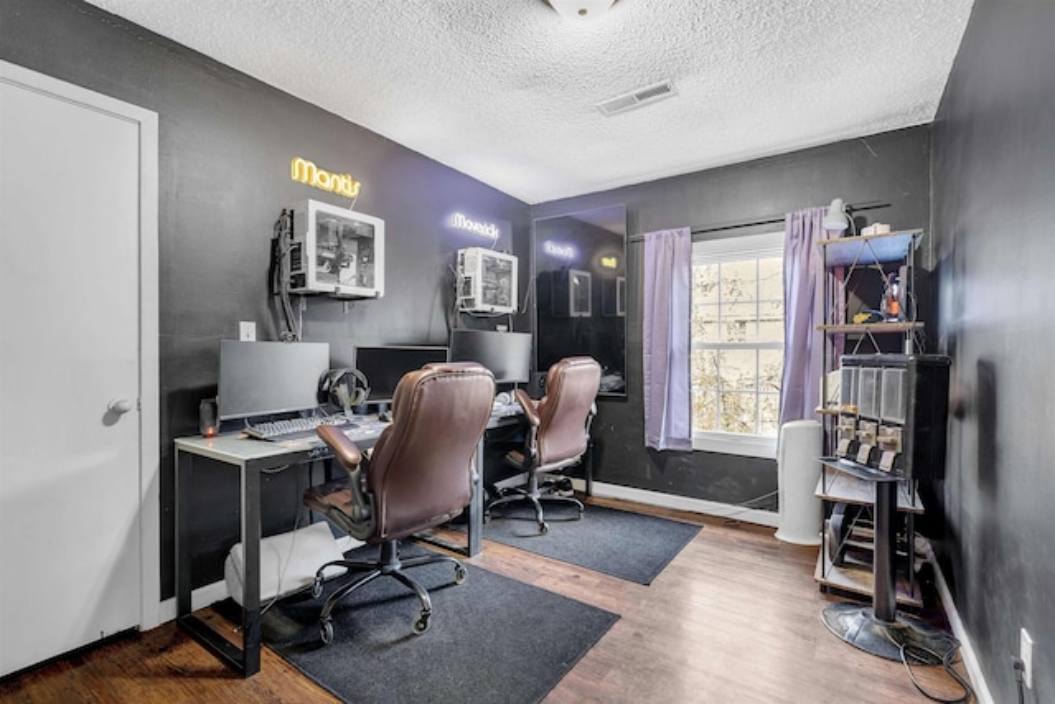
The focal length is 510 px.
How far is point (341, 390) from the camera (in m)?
2.87
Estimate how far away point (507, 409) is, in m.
3.64
